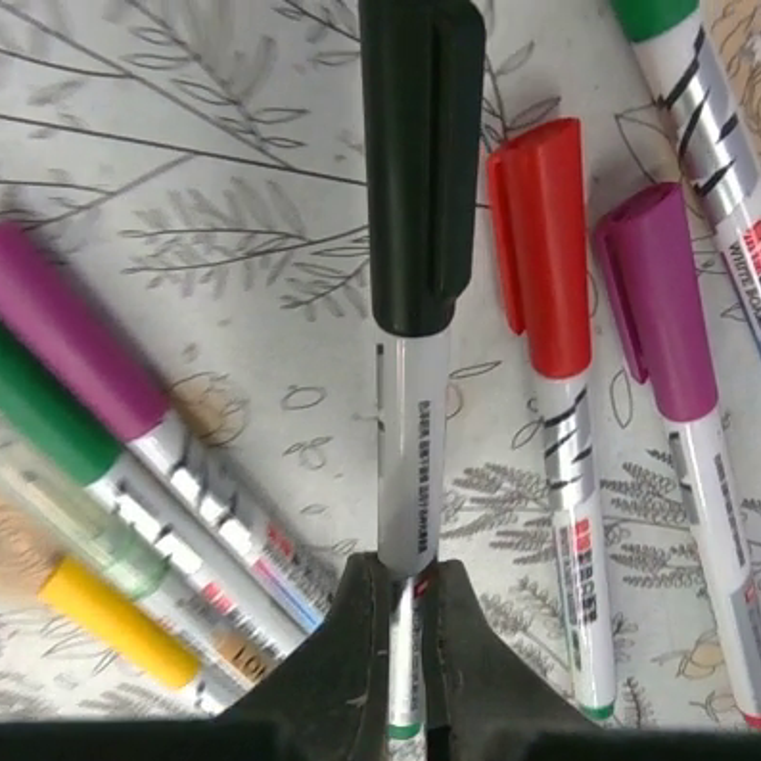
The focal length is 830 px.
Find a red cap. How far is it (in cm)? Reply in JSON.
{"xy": [535, 167], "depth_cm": 12.2}
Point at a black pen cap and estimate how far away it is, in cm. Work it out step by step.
Pixel: (439, 142)
Endpoints: (367, 168), (476, 168)
Size in the image = 476 - 367 = 109 px
Actual size ≈ 1.2 cm
Depth = focal length * actual size / size in the image = 830 * 1.2 / 109 = 9.1 cm
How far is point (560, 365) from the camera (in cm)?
14.2
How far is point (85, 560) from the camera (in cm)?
17.5
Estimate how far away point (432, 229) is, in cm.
9.6
